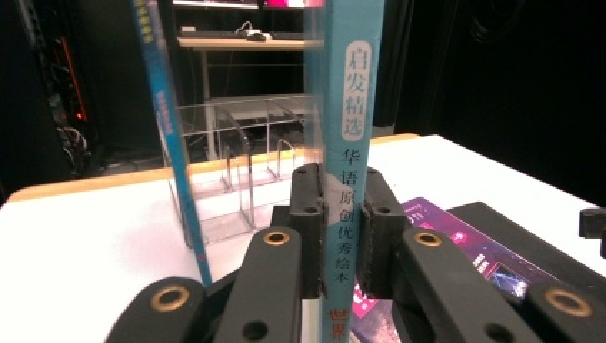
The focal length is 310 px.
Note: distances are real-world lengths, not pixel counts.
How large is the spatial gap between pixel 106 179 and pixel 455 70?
1.608 metres

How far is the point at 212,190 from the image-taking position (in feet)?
1.505

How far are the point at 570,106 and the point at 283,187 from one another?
1231 millimetres

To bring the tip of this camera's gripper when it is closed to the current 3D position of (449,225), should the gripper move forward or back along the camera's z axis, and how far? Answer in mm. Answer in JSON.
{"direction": "forward", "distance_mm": 231}

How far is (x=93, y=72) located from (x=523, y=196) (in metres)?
1.992

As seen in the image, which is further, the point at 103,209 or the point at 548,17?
the point at 548,17

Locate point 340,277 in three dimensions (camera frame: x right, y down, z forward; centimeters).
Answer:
(1.2, 3.2, 9.3)

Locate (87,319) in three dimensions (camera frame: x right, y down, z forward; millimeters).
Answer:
(-188, 130, 269)

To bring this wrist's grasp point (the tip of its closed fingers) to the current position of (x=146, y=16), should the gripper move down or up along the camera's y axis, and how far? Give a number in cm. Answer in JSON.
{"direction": "up", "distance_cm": 9.6}

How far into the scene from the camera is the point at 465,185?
0.521 m

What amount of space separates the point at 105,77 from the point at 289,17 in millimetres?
1125

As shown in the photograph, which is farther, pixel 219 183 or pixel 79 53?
pixel 79 53

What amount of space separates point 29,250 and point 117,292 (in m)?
0.133

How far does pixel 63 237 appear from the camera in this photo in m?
0.357

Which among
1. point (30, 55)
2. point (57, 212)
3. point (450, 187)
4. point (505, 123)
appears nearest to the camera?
point (57, 212)

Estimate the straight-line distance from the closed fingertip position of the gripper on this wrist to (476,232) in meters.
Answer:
0.291

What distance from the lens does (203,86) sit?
177.3 centimetres

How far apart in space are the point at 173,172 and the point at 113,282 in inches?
6.46

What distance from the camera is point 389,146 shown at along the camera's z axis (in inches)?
25.63

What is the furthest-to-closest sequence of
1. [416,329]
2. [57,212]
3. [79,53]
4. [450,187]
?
[79,53]
[450,187]
[57,212]
[416,329]

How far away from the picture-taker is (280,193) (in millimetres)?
460

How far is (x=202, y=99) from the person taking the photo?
5.993 feet

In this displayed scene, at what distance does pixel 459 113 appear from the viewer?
5.144 ft

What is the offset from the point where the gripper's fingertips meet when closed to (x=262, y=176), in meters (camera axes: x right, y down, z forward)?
(-0.075, 0.001, 0.388)

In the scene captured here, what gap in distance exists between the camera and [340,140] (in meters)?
0.076

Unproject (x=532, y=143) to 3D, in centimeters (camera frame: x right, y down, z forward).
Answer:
(95.0, -11.5, 126.7)
